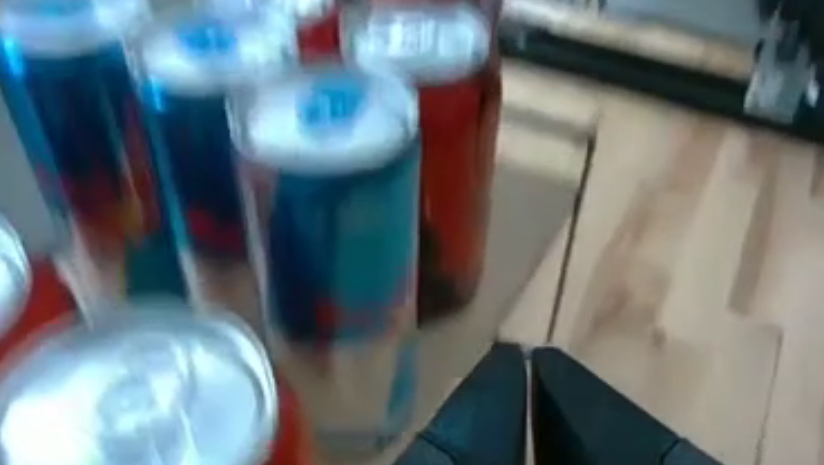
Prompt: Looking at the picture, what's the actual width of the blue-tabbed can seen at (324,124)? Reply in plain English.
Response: For the blue-tabbed can seen at (324,124), the width is 4.7 centimeters.

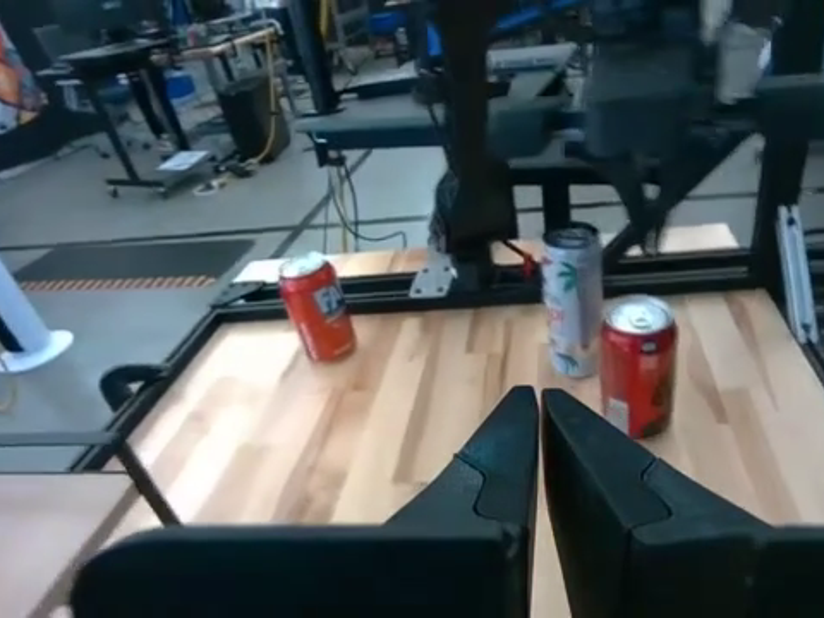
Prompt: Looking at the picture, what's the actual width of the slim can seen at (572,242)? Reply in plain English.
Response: For the slim can seen at (572,242), the width is 5.6 centimeters.

